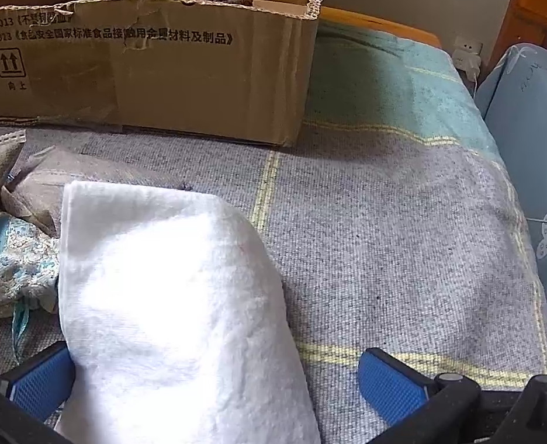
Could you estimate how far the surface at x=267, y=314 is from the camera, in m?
approximately 0.123 meters

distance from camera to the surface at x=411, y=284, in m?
approximately 0.183 meters

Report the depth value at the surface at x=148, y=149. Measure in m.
approximately 0.223 meters

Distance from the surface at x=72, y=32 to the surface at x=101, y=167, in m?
approximately 0.073 meters

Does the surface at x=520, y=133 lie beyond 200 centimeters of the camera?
no

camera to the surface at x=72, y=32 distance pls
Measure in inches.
approximately 7.3 inches

